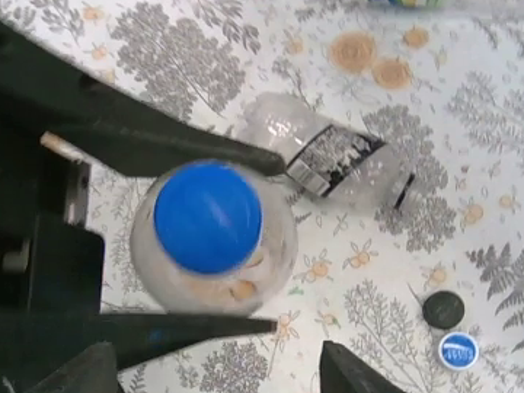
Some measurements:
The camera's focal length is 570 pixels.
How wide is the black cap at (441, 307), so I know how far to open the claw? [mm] 32 millimeters
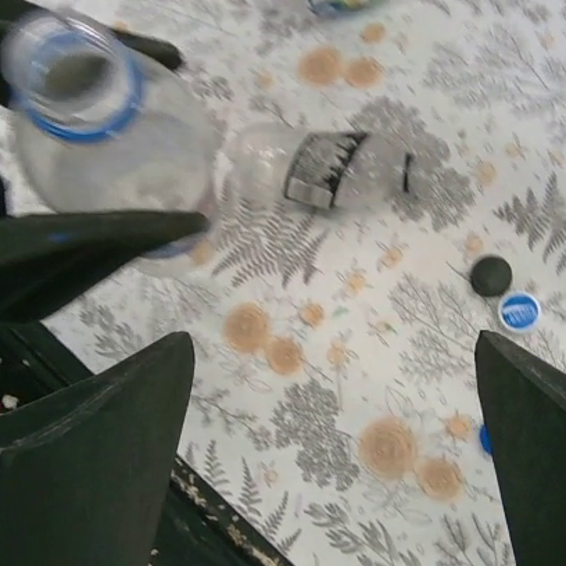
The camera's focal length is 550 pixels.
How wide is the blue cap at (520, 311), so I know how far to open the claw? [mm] 28 millimeters
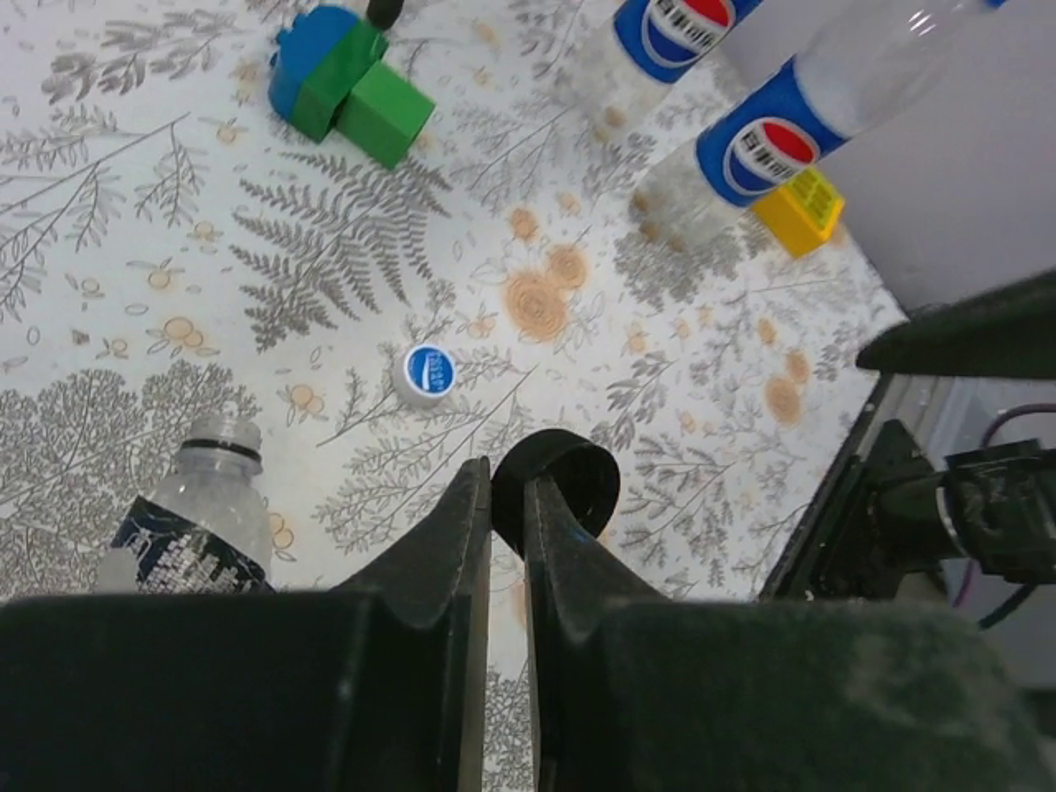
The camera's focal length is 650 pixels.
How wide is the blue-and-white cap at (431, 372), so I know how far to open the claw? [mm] 32 millimeters
